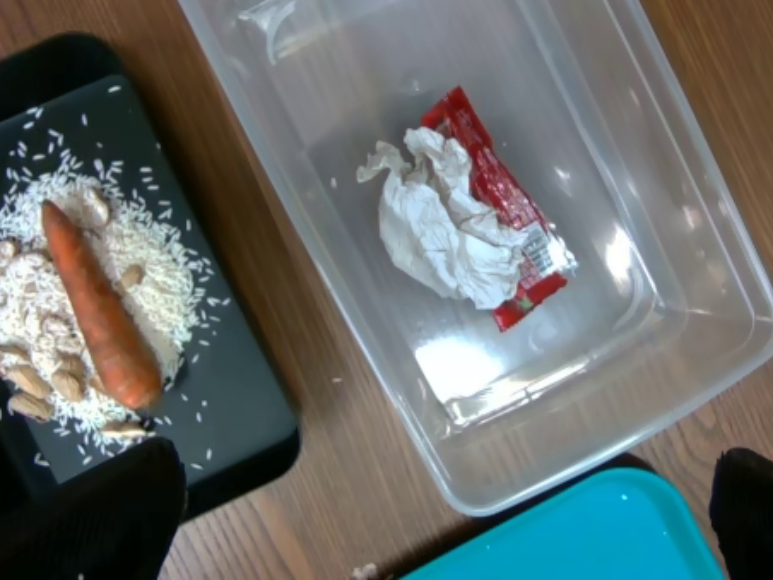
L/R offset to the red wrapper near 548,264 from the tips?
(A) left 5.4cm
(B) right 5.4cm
B

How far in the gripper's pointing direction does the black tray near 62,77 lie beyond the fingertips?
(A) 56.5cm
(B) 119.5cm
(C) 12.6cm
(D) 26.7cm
D

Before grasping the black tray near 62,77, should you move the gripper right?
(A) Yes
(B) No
B

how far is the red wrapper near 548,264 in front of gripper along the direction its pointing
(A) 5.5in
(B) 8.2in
B

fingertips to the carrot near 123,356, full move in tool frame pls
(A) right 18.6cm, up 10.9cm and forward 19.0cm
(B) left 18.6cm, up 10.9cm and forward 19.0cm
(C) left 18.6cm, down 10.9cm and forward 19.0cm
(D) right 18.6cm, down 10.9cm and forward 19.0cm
C

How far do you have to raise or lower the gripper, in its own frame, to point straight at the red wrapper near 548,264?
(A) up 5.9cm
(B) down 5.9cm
B

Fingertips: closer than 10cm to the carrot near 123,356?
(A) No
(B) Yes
A

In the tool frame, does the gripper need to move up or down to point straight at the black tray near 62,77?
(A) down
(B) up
B

